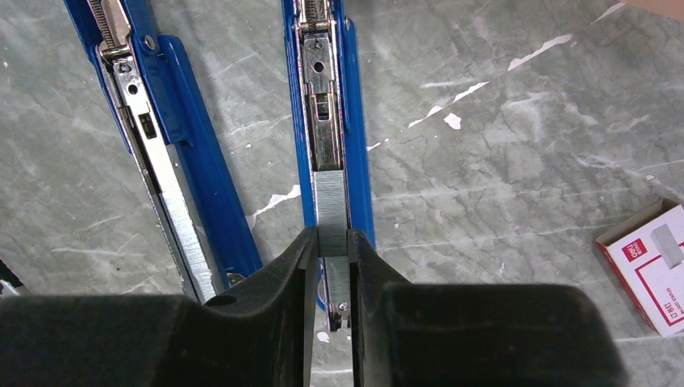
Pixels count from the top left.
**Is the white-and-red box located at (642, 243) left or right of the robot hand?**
right

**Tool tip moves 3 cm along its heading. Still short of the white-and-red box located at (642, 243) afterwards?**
no

